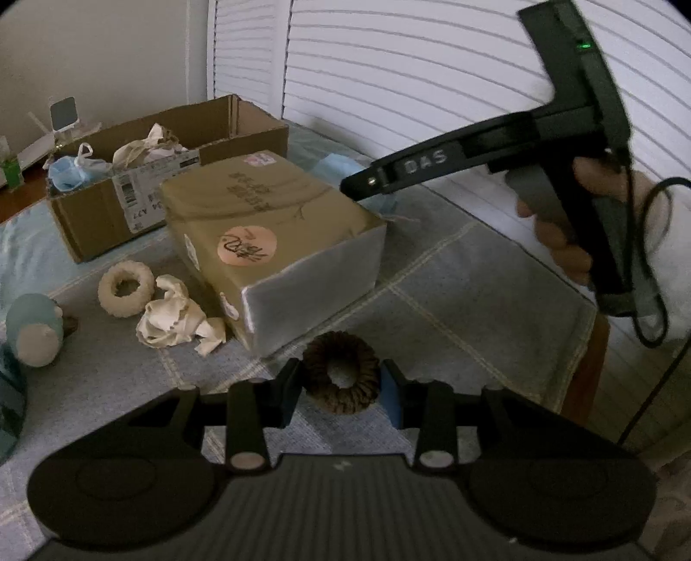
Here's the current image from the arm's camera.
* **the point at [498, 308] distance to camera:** 0.227 meters.
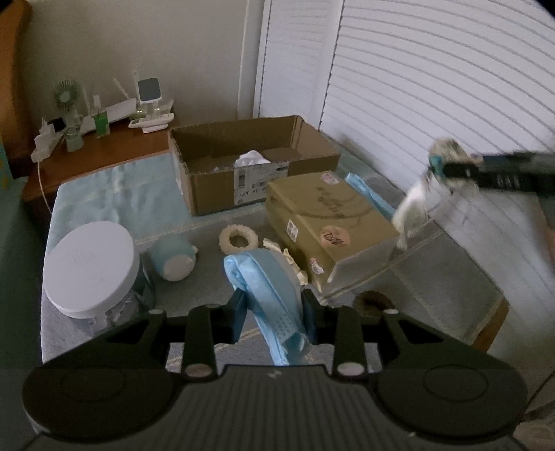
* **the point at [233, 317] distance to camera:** 0.103 meters.
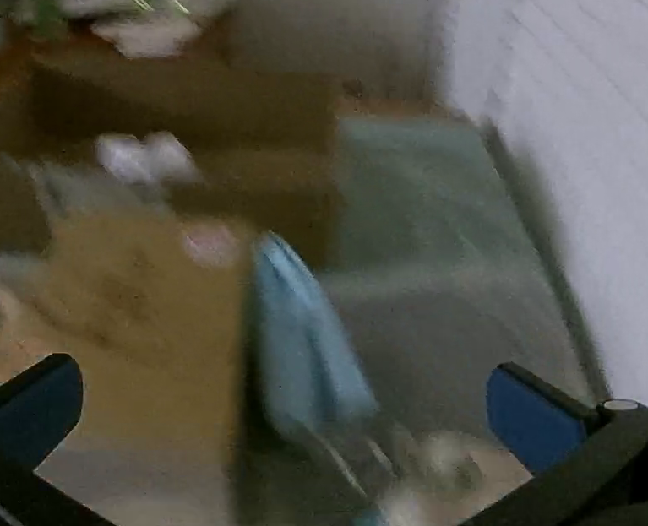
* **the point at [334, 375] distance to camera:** 0.245 meters.
